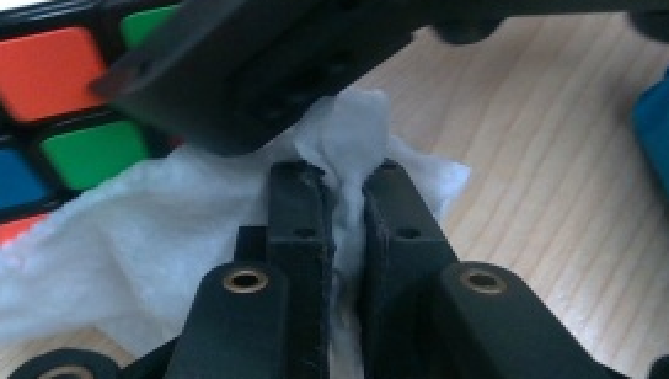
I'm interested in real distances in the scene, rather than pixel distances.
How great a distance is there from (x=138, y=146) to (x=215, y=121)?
0.039 meters

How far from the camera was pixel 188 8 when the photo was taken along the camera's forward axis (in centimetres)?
6.6

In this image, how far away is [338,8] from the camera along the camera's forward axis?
0.213 ft

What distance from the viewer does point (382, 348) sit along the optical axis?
7.6 centimetres

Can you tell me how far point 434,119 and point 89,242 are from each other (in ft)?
0.353

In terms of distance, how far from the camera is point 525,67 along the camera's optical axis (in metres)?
0.180

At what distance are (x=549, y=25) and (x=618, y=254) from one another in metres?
0.086

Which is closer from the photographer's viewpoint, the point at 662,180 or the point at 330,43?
the point at 330,43

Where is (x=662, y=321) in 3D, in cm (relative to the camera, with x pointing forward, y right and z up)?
(13.9, 8.0, -3.2)

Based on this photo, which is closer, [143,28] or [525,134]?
[143,28]

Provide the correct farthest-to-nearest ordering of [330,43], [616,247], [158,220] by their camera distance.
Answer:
1. [616,247]
2. [158,220]
3. [330,43]

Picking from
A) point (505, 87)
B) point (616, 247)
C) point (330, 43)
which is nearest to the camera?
point (330, 43)

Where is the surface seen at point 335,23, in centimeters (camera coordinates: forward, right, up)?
(6.5, 0.0, 2.0)

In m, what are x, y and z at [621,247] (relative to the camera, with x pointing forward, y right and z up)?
(0.148, 0.075, -0.015)

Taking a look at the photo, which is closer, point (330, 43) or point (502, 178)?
point (330, 43)

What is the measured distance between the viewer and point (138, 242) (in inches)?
3.81

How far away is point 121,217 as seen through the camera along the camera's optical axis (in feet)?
0.314

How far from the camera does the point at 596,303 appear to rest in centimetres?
14.0

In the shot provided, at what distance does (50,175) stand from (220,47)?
0.199 ft

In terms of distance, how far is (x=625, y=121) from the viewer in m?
0.171

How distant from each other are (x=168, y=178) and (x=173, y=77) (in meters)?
0.031

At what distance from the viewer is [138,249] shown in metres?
0.097
